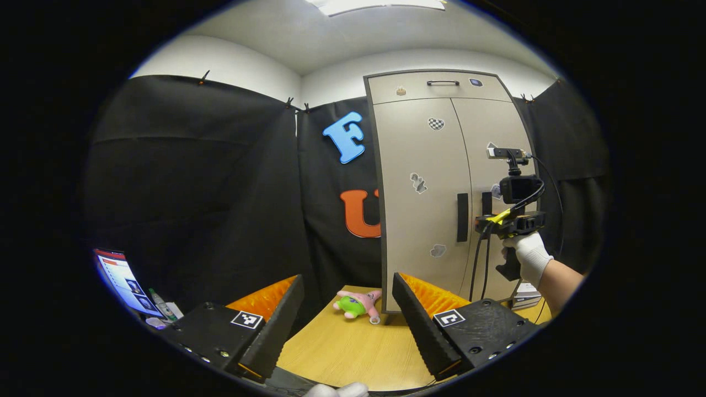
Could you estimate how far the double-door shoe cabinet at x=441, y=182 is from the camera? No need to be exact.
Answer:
The double-door shoe cabinet at x=441, y=182 sits about 17 in away.
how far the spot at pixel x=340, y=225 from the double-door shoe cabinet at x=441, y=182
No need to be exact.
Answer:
Best guess: 27 in.
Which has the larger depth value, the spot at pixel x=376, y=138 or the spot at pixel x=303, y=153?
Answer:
My answer is the spot at pixel x=303, y=153.
